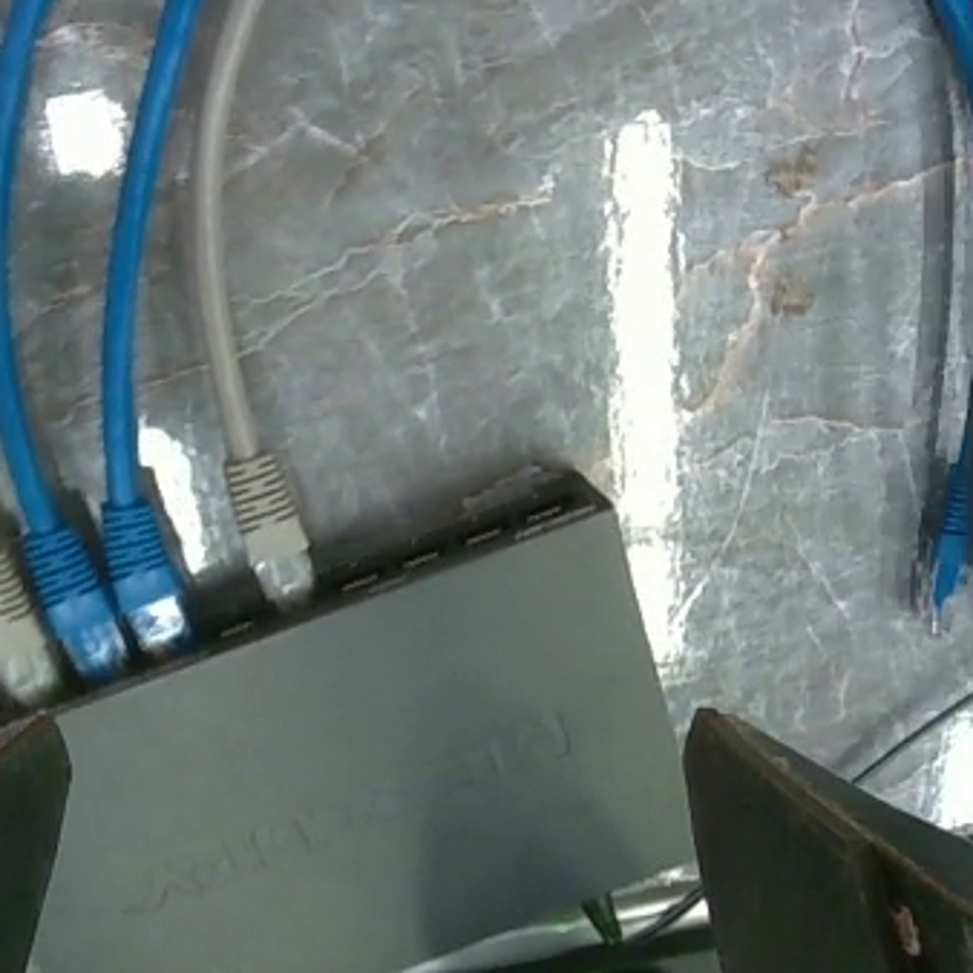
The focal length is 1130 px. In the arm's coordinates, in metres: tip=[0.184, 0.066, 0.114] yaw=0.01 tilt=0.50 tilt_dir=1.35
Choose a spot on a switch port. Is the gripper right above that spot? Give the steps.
Switch port: at (375, 574)
Where the gripper would land: (315, 489)
Error right in the image ≈ 0.013 m
Error up in the image ≈ -0.017 m
Image right, in the arm's axes = (cos(yaw), sin(yaw)) = (cos(0.01), sin(0.01)) = (1.000, 0.010)
Image up, in the arm's axes = (-sin(yaw), cos(yaw)) = (-0.010, 1.000)
Move = error right × image right + error up × image up = 0.013 × (1.000, 0.010) + (-0.017) × (-0.010, 1.000) = (0.013, -0.017) m
Goal = tip + move = (0.184, 0.066) + (0.013, -0.017) = (0.197, 0.049) m
Length of the move = √(0.013² + (-0.017)²) = 0.021 m
Lined up (within 0.02 m)? 0.021 ≥ 0.02, so no
